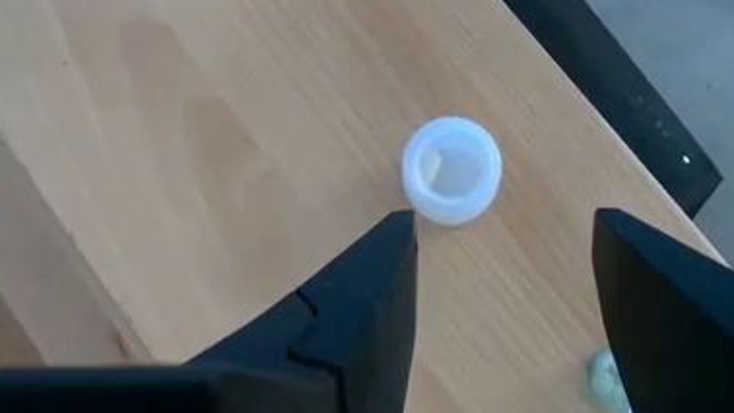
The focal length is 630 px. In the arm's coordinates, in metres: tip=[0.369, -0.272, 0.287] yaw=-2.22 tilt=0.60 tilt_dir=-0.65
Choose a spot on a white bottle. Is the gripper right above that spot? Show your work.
White bottle: pixel (453, 171)
Spot straight below the gripper: (481, 259)
Error right in the image ~ -0.012 m
Error up in the image ~ 0.025 m
Image right, in the arm's axes = (cos(yaw), sin(yaw)) = (cos(-2.22), sin(-2.22)) = (-0.605, -0.797)
Image up, in the arm's axes = (-sin(yaw), cos(yaw)) = (0.797, -0.605)
Move = error right * image right + error up * image up = -0.012 * (-0.605, -0.797) + 0.025 * (0.797, -0.605) = (0.027, -0.006) m
Goal = tip + move = (0.369, -0.272) + (0.027, -0.006) = (0.396, -0.278) m
Length of the move = sqrt(0.027**2 + (-0.006)**2) = 0.028 m
Lined up (within 0.02 m)? 0.028 >= 0.02, so no
